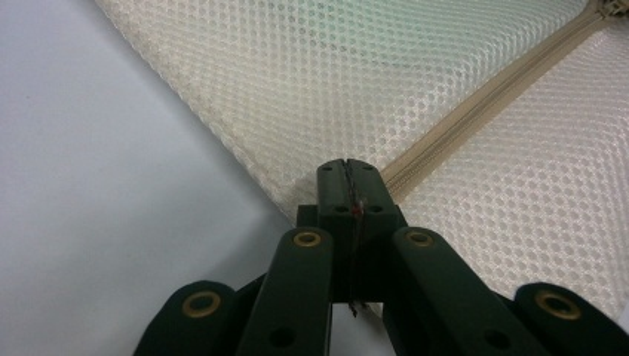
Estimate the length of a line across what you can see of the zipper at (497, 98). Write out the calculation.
Physical size ≈ 1.2 cm
Edge pixels: (486, 84), (505, 107)
Size in the image = √((505 − 486)² + (107 − 84)²) = 30 px
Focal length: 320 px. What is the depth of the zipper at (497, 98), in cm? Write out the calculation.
Distance = focal length × physical size / size in the image = 320 × 1.2 / 30 = 12.8 cm
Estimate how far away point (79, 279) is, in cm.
9.7
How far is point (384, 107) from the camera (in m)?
0.12
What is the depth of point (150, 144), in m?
0.12
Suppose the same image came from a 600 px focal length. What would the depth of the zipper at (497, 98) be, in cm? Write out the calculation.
Distance = focal length × physical size / size in the image = 600 × 1.2 / 30 = 24.0 cm
